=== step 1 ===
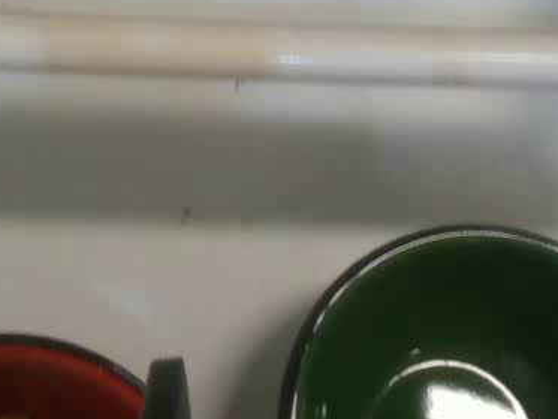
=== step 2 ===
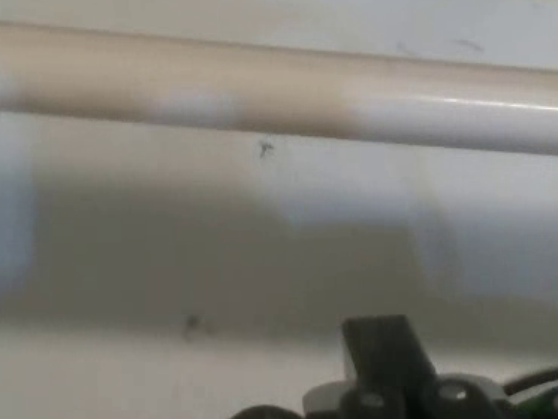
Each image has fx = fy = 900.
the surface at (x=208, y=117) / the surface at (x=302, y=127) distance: 2.0 cm
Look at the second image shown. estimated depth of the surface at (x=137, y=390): 30.6 cm
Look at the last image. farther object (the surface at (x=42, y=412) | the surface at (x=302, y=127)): The surface at (x=42, y=412)
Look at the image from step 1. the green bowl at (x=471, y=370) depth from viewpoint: 41.7 cm
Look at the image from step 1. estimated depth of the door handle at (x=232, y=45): 28.3 cm
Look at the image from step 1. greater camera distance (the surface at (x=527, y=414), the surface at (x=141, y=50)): The surface at (x=527, y=414)
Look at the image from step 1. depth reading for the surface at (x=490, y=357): 41.4 cm
